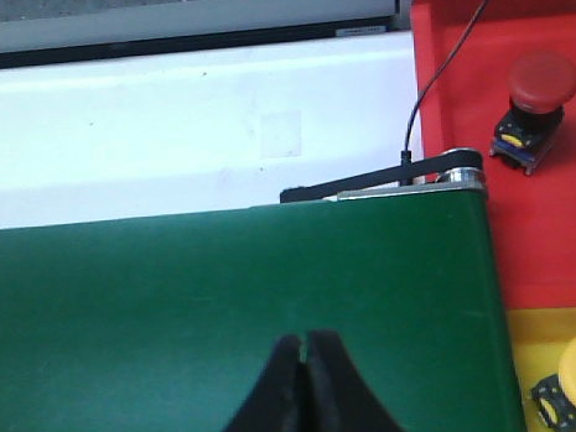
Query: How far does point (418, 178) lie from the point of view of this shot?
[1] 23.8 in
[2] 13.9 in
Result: 2
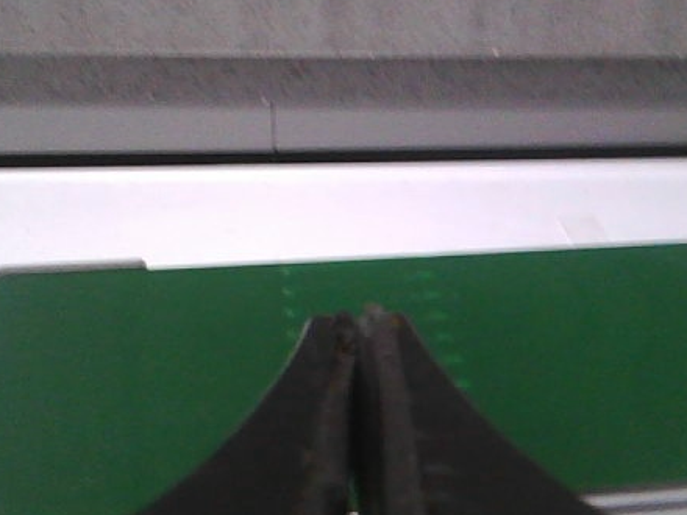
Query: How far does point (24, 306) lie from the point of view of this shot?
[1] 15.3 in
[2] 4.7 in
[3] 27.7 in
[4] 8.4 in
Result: 1
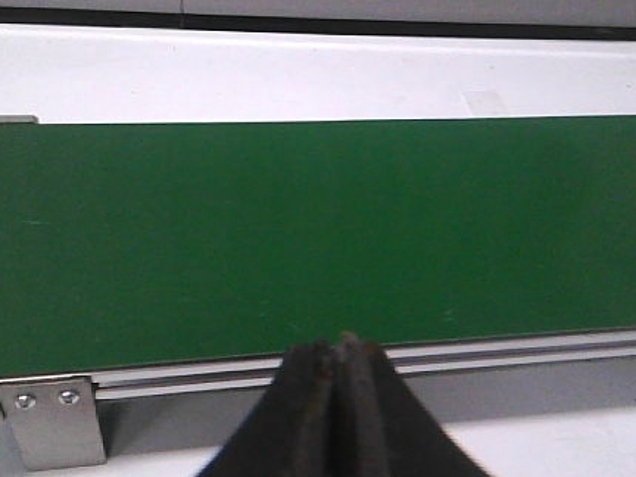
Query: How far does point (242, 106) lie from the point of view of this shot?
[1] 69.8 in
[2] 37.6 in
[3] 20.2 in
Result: 3
